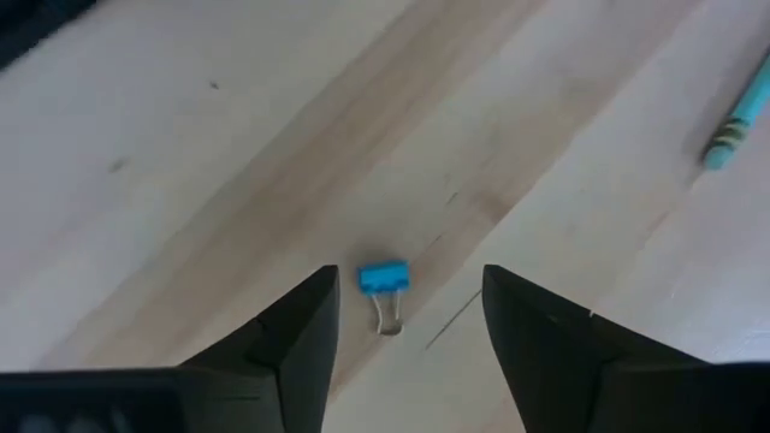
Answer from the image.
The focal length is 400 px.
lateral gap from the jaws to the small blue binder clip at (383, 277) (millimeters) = 10 left
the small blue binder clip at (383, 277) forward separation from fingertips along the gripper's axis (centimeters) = 1.8
